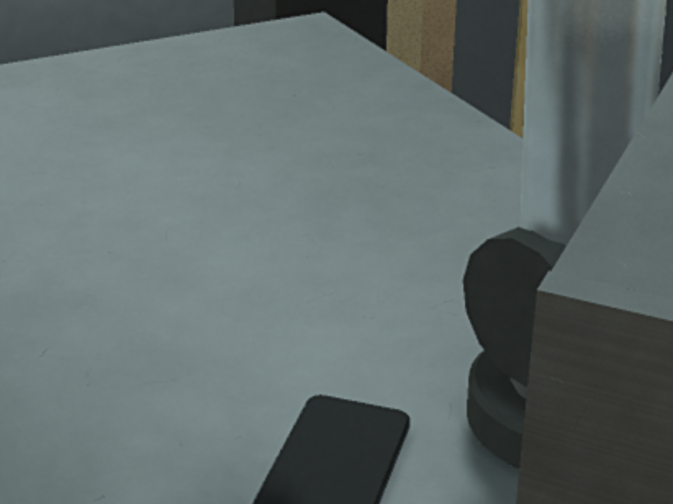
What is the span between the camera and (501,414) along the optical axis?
0.766 meters

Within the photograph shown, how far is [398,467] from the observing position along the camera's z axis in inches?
30.44

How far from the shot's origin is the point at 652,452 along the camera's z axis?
355 millimetres

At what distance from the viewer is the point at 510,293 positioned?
0.736 metres

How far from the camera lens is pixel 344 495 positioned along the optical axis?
2.416 feet

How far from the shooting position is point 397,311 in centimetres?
93.5

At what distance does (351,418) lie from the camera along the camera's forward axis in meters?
0.803

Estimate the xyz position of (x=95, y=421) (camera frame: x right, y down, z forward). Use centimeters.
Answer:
(-16.6, 11.7, 80.9)

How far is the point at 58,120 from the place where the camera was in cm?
126.6

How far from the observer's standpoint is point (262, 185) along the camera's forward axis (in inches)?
44.41
